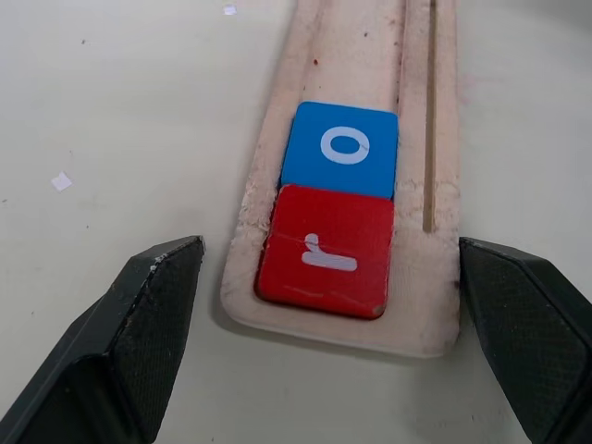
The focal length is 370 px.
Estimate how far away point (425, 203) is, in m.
0.101
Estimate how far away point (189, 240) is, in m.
0.096
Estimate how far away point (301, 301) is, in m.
0.086
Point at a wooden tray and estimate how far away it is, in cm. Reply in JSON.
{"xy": [381, 55], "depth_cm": 12.9}
